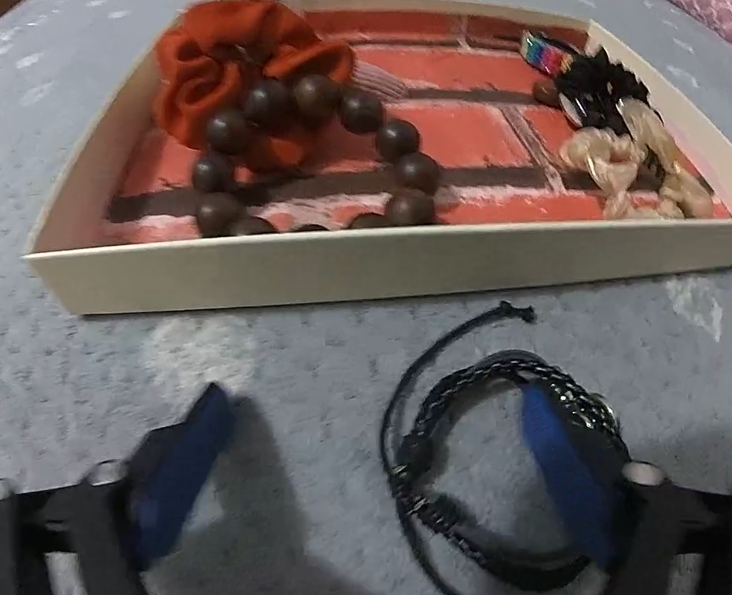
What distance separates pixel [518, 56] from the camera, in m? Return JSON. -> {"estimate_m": 0.270}
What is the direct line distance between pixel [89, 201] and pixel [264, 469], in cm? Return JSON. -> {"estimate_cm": 12.6}
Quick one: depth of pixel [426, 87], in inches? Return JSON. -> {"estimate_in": 9.0}
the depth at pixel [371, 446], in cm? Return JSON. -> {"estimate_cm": 11.6}
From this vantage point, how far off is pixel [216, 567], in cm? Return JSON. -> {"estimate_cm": 9.4}
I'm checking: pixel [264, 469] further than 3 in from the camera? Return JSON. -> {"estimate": true}
